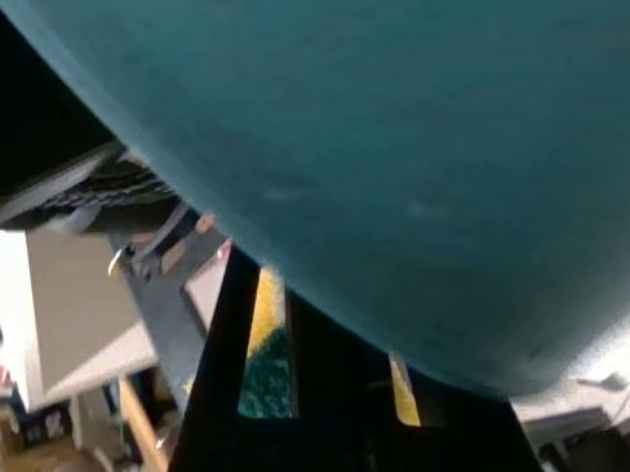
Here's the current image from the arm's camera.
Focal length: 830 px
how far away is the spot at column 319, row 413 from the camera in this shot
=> around 8.8 centimeters
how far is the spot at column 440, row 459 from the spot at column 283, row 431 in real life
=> around 1.6 centimeters
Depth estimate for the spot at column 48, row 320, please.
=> around 158.9 centimeters
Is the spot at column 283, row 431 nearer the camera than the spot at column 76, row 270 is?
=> yep
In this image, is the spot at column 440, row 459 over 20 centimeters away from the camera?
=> nope
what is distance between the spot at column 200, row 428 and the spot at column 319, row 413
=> around 1.3 centimeters
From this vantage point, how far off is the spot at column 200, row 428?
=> around 8.5 centimeters
